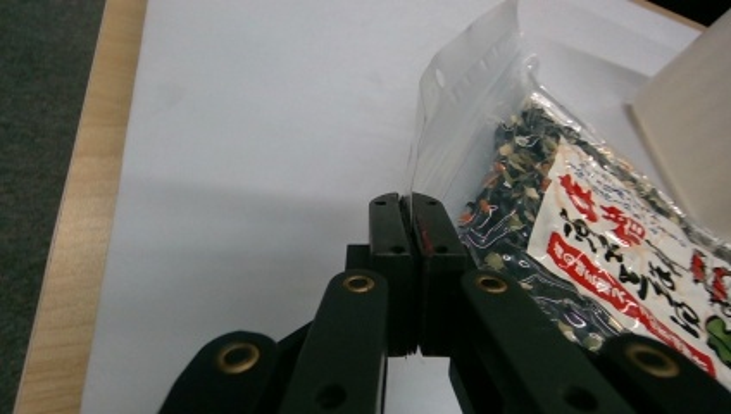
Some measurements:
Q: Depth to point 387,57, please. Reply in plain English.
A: Point 387,57 is at a depth of 0.198 meters.
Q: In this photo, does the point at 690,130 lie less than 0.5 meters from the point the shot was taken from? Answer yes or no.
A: Yes.
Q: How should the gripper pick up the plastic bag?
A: Gently, without tearing the plastic.
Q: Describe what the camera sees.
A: A black gripper with its jaws closed reaches over a white surface with a wooden edge. To the right is a clear plastic bag of dark, flaky mixed food with a white and red label printed in Japanese, and a plain pale object stands beside it. Dark grey carpet shows on the left.
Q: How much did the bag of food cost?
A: The photo can't show that.
